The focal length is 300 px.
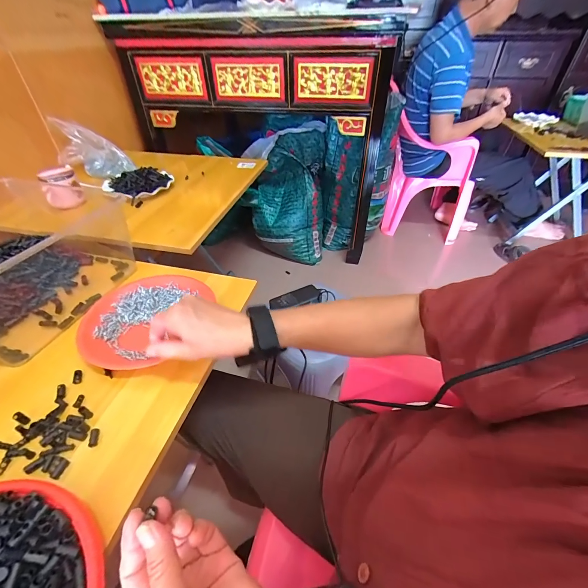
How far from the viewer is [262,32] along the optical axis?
0.876 meters

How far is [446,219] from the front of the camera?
67.04 inches

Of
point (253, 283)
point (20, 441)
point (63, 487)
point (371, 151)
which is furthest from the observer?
point (371, 151)

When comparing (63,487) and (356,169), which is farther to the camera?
(356,169)

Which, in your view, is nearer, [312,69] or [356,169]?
[312,69]

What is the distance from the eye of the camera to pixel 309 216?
140.5 cm

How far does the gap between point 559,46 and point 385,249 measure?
4.201ft

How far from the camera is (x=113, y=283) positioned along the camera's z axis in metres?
0.554

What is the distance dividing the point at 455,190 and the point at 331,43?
111.2 centimetres

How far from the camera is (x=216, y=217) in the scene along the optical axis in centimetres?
133.8

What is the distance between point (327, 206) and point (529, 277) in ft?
4.250

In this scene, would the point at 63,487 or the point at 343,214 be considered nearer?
the point at 63,487

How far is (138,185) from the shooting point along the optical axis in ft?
2.687

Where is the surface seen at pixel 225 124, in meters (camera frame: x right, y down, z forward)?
(-0.275, -0.685, 1.205)

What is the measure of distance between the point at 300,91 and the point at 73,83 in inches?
31.65

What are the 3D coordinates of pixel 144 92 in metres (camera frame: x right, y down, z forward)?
(-0.552, -0.746, 1.105)

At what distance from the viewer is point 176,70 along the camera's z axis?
1031 mm

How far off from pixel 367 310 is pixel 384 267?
1.237 meters

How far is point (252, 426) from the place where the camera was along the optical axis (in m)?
0.456

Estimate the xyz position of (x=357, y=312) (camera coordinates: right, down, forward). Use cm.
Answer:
(7.5, 2.2, 35.2)

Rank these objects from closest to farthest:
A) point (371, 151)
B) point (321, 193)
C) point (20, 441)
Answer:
point (20, 441)
point (371, 151)
point (321, 193)

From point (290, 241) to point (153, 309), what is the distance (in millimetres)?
976

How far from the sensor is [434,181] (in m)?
1.478
